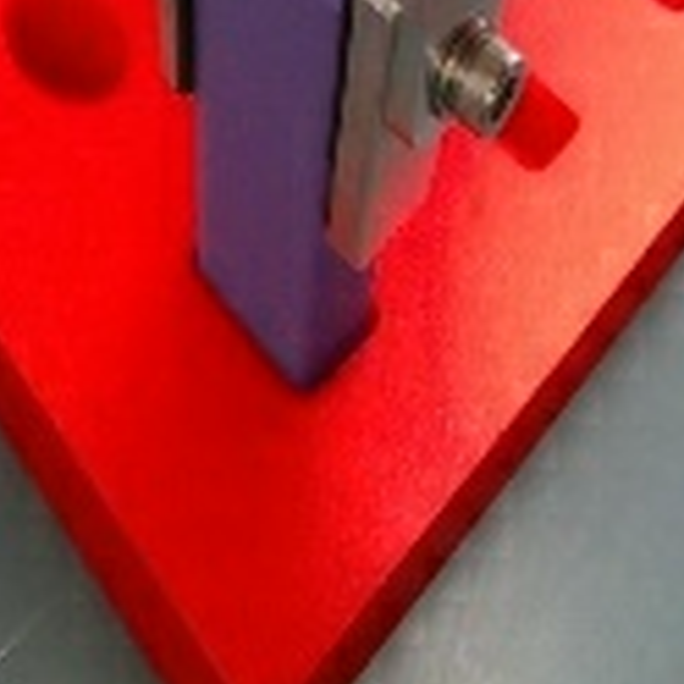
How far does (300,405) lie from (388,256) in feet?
0.111

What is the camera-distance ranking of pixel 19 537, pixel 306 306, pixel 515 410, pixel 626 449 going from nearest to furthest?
pixel 306 306 < pixel 515 410 < pixel 19 537 < pixel 626 449

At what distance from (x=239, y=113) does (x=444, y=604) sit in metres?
0.109

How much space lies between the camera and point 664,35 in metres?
0.226

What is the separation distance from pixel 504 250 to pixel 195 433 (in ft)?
0.240

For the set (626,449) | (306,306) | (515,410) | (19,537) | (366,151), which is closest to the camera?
(366,151)

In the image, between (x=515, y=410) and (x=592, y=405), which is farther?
(x=592, y=405)

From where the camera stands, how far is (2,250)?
171 mm

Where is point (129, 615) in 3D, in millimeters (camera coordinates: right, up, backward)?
(-46, -44, -183)

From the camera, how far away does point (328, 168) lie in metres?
0.129

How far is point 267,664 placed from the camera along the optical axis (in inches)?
5.76

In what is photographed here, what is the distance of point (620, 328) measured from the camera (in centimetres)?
23.9

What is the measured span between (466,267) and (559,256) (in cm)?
2.1

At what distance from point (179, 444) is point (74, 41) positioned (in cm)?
9.7

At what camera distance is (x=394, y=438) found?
167mm

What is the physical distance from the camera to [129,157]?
186 mm

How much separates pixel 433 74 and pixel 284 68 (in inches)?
0.97

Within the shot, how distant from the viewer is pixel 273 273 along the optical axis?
0.499ft

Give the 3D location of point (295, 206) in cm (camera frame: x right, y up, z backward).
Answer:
(-0.8, 1.6, -13.7)

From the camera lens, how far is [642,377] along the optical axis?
9.55 inches

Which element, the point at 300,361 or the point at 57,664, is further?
the point at 57,664

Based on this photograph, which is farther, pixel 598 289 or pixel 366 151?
pixel 598 289

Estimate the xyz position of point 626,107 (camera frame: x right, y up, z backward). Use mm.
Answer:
(67, 42, -213)
